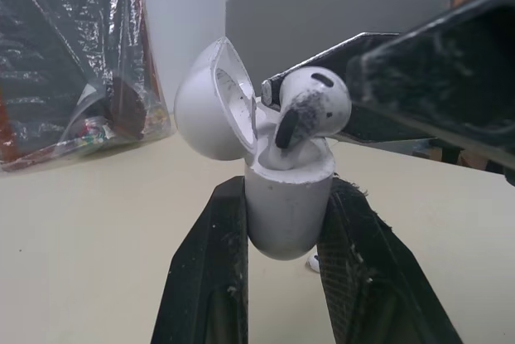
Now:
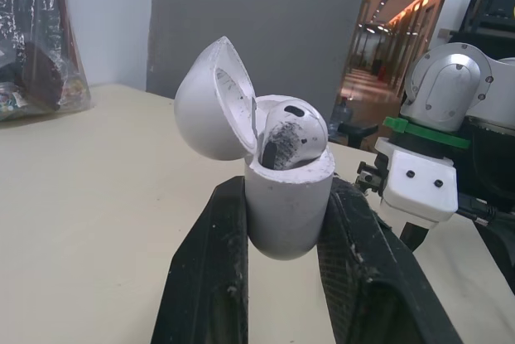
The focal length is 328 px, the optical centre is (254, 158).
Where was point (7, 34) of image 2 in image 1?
[98, 72]
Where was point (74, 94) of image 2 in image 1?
[156, 123]
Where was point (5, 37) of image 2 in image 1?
[96, 75]
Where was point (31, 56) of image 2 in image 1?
[118, 90]
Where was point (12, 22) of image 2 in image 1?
[102, 61]
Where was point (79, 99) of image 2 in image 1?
[160, 126]
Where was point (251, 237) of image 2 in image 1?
on the gripper
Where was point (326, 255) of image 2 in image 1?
on the gripper
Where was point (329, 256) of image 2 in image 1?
on the gripper
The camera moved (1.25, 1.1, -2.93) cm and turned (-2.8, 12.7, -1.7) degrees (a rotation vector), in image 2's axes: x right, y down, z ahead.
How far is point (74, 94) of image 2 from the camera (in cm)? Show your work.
Same point in image 1: (156, 123)
Lens distortion: small
Corrected for the turn = (156, 123) rotated by (2.8, -12.7, 1.7) degrees = (70, 98)
Shift in x = 70 - 74 = -4 px, too small to triangulate
Estimated depth: about 50.4 cm
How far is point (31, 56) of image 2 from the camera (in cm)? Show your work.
Same point in image 1: (118, 90)
Lens distortion: small
Corrected for the turn = (118, 90) rotated by (2.8, -12.7, 1.7) degrees = (23, 57)
Shift in x = 23 - 31 = -8 px, too small to triangulate
Estimated depth: about 43.0 cm
